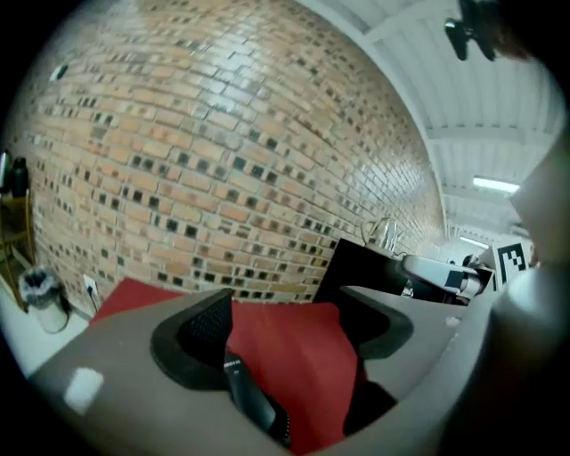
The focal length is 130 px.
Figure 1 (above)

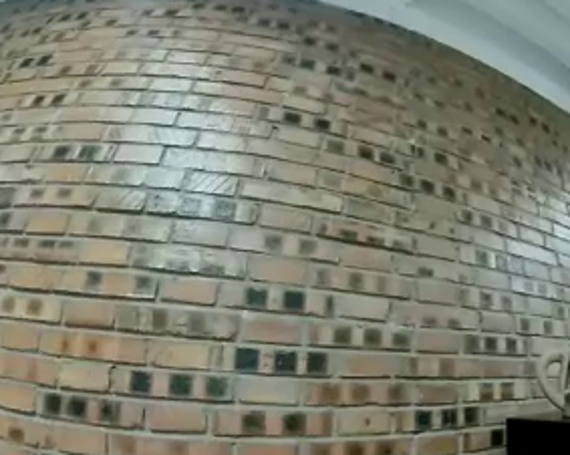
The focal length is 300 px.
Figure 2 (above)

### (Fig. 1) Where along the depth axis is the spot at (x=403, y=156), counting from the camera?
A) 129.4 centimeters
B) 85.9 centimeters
B)

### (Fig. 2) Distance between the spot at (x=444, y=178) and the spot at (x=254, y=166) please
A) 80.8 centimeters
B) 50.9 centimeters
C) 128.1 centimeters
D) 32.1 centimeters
B)

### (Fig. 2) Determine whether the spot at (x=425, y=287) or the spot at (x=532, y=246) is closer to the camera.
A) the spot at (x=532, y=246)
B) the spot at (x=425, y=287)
B)

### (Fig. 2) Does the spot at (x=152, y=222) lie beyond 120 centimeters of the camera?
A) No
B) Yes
A)

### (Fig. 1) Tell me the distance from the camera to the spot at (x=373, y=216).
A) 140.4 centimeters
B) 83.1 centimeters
B)

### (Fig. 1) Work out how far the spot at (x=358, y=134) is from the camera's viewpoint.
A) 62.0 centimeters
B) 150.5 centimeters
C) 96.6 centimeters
A)

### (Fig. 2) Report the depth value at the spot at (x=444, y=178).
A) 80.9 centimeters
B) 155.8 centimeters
A)

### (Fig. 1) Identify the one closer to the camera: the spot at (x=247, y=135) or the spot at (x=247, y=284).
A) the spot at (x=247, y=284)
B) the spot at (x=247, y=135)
B)

